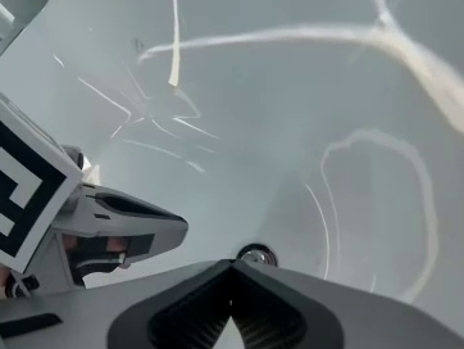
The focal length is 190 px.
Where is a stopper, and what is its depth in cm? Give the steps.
Position in the image: (256, 255)
Edges: (239, 250), (275, 256)
Size in the image = sqrt((275 - 239)^2 + (256 - 250)^2) = 36 px
Real size ≈ 5.4 cm
Distance from the camera = focal length * real size / size in the image = 190 * 5.4 / 36 = 28.5 cm
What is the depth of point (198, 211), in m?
0.342
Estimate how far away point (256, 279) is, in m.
0.084
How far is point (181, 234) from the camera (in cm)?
18.3
